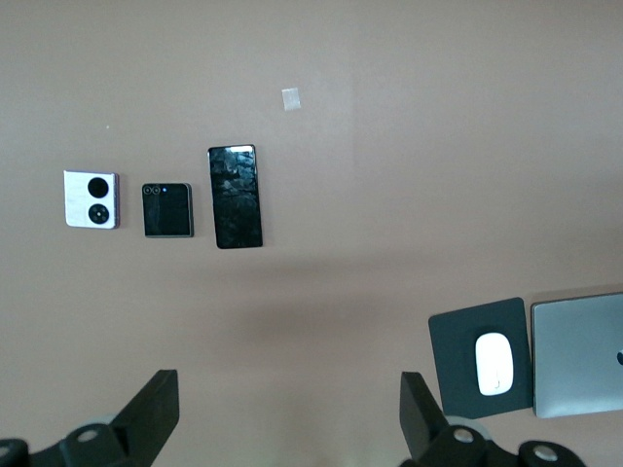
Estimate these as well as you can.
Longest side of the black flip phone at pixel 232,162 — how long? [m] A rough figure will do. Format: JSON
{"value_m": 0.16}
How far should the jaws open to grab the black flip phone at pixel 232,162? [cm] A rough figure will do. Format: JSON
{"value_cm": 7}
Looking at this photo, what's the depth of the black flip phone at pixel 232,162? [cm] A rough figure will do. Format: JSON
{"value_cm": 58}
